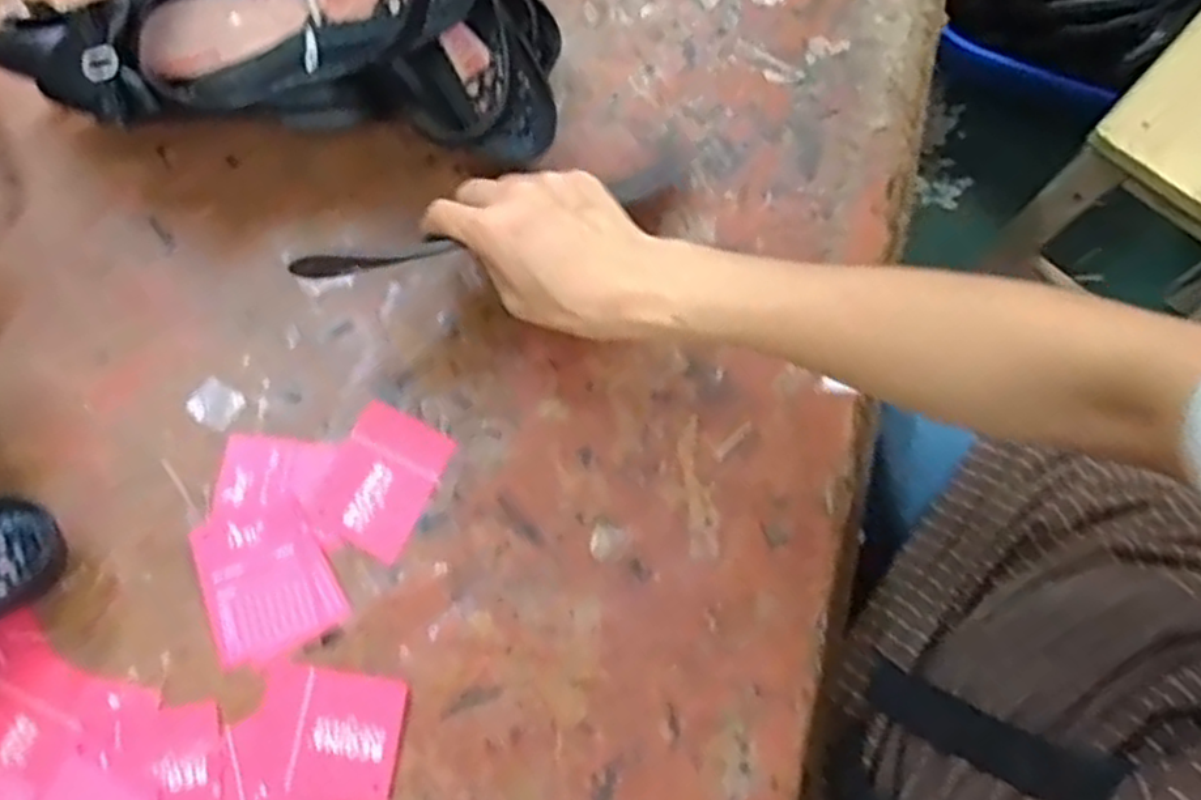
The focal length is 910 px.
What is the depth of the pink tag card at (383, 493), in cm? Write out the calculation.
Opposite edges: (412, 416), (345, 542)
Actual size ≈ 7.8 cm
Apparent size = √((412 - 345)² + (542 - 416)²) = 143 px
Distance = focal length · actual size / apparent size = 910 · 7.8 / 143 = 49.6 cm
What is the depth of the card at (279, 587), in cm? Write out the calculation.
Opposite edges: (222, 511), (264, 665)
Actual size ≈ 8.4 cm
Apparent size = √((264 - 222)² + (665 - 511)²) = 160 px
Distance = focal length · actual size / apparent size = 910 · 8.4 / 160 = 47.8 cm
